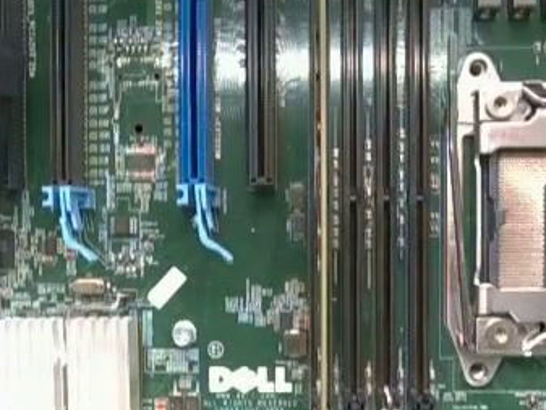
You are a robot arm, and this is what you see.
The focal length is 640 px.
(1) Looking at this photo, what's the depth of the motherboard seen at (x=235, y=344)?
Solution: Approximately 0.201 m
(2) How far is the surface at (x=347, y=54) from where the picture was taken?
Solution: Approximately 0.204 m
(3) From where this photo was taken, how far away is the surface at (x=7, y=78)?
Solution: Approximately 0.190 m
